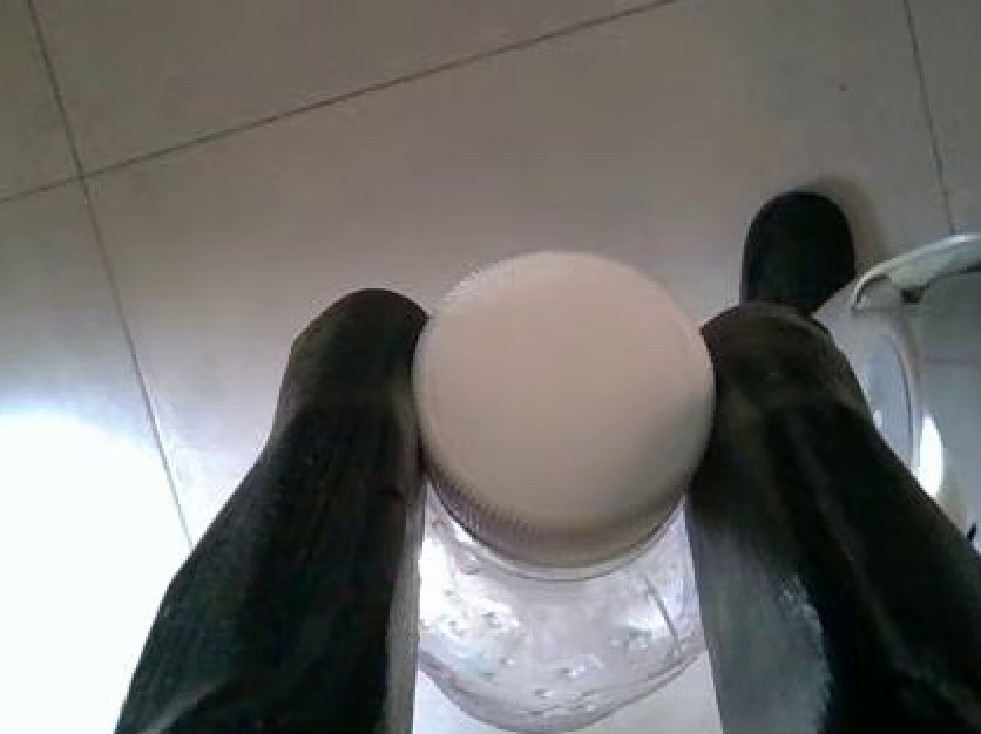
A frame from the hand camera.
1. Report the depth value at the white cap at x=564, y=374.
8.6 centimeters
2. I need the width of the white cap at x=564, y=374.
2.6 centimeters
